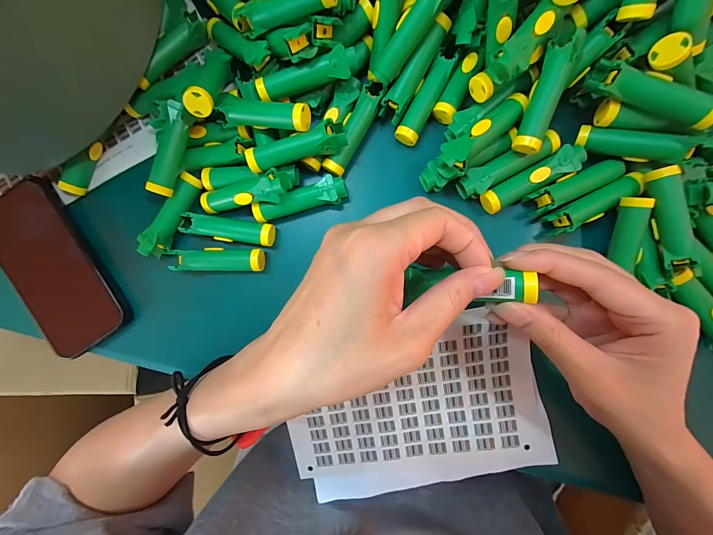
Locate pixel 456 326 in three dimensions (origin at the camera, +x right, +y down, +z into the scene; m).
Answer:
(0.079, 0.047, 0.243)

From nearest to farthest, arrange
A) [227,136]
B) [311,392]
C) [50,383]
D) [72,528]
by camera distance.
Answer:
1. [311,392]
2. [72,528]
3. [227,136]
4. [50,383]

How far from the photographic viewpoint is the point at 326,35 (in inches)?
9.25

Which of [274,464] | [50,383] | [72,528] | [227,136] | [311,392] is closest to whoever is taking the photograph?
[311,392]

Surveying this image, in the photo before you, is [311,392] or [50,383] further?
[50,383]

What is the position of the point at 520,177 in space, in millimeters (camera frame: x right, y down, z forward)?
(130, -71, 242)

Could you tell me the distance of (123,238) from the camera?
306 millimetres

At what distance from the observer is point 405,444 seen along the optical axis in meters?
0.266

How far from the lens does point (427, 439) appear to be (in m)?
0.264

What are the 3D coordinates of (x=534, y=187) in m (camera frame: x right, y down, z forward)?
(0.139, -0.063, 0.240)

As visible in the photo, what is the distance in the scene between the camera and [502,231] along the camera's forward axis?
261mm

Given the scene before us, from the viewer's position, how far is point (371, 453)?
269 mm

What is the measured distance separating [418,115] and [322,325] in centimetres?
20.6

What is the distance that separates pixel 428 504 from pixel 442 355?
15.3cm

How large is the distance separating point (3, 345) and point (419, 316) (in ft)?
2.768

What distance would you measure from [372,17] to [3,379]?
2.893 feet

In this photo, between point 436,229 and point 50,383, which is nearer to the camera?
point 436,229

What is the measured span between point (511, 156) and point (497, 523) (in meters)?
0.314

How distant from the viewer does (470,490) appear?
0.297 meters

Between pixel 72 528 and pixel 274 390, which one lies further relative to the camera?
pixel 72 528

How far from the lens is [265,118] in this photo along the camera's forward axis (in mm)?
264

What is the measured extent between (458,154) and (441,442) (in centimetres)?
23.7

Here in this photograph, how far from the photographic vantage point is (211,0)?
259 millimetres
